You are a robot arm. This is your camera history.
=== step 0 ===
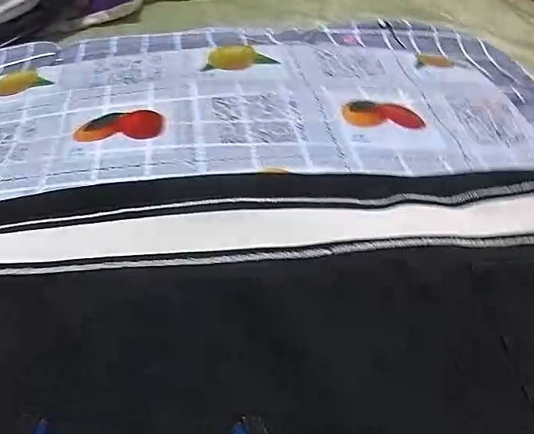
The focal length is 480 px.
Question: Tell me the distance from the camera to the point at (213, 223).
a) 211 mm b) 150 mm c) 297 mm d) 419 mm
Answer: c)

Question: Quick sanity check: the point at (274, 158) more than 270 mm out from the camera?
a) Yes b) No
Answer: a)

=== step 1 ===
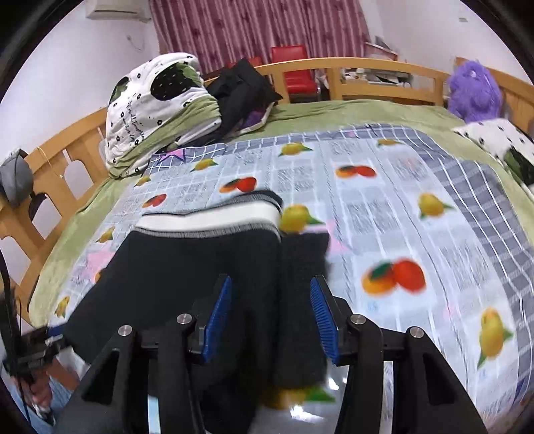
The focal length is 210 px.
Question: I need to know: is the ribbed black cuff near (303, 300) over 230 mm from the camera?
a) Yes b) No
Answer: b)

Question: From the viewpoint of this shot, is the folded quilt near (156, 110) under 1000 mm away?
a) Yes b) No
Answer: a)

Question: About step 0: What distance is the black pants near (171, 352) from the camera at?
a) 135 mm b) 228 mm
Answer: b)

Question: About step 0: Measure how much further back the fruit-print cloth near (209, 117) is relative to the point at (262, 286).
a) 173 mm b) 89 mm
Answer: a)

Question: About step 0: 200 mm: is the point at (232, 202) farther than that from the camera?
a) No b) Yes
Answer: b)

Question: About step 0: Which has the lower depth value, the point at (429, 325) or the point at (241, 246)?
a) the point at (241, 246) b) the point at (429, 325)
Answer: b)

